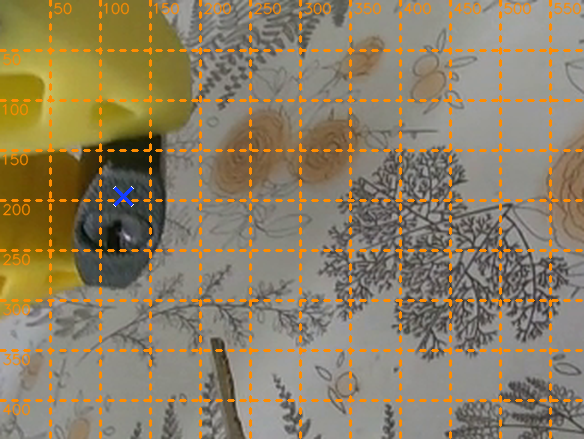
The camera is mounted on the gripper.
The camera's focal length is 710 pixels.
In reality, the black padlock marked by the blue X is 1.2 centimetres wide.
